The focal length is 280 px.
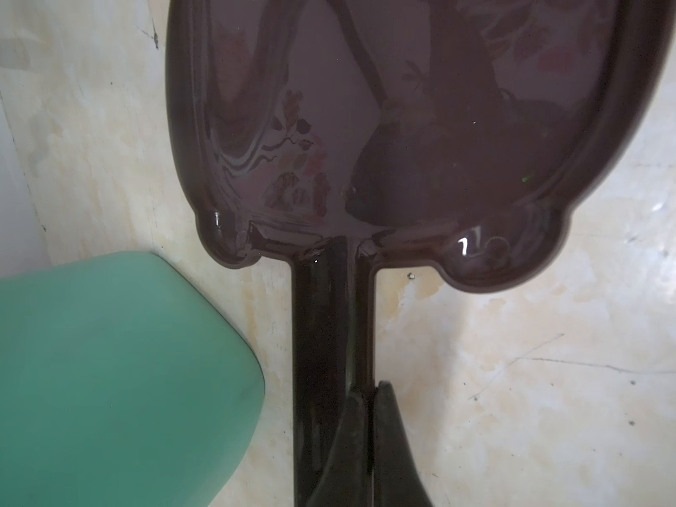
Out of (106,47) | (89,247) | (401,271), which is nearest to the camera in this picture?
(401,271)

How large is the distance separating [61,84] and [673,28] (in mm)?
391

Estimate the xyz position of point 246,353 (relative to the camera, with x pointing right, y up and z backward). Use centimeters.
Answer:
(-6.6, -6.9, -22.2)

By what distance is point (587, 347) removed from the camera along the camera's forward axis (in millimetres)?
106

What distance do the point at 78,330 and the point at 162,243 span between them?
0.293 ft

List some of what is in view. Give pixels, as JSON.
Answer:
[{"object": "dustpan", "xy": [396, 131]}]

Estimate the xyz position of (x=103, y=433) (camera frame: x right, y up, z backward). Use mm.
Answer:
(-110, -79, -150)

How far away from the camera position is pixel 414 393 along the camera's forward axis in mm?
158

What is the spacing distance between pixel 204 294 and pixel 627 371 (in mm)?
258

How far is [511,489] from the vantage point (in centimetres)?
14.3

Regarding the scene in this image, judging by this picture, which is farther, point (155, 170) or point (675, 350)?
point (155, 170)

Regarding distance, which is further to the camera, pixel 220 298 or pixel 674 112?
pixel 220 298

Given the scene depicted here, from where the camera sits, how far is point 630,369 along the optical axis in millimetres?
100

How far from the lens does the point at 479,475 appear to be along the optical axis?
15.1 centimetres

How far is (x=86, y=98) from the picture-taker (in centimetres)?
24.8

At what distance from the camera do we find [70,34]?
23.4cm

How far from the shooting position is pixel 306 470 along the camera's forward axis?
0.102 m

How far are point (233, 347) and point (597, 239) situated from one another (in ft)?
0.723
